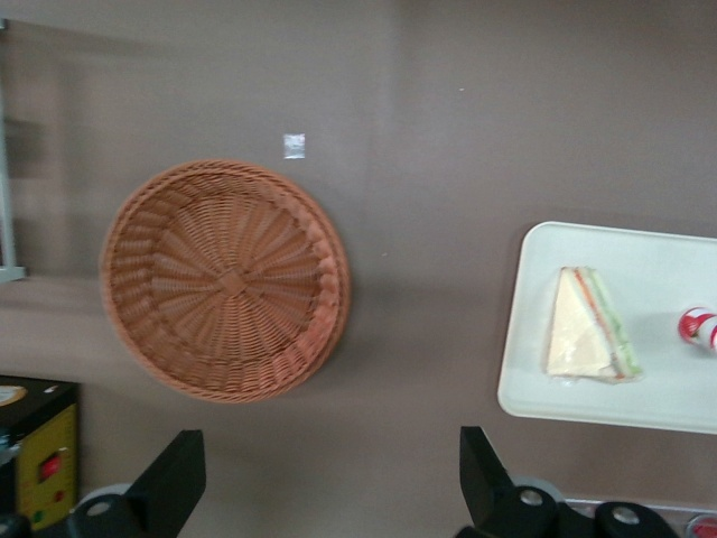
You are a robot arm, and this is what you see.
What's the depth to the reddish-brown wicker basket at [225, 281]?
55.3 centimeters
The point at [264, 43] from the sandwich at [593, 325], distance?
52.3 centimeters
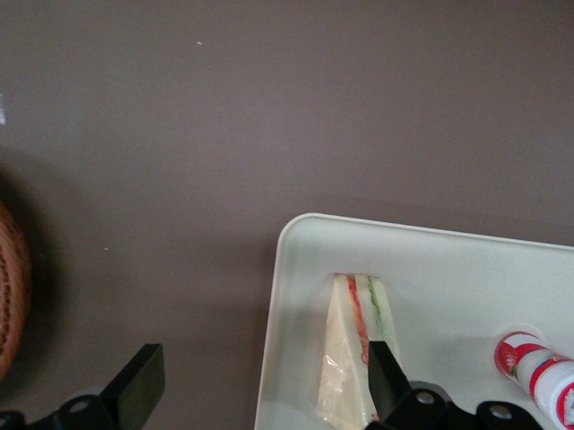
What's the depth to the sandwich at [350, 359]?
28.8 centimeters
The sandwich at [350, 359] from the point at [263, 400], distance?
12.3 centimeters
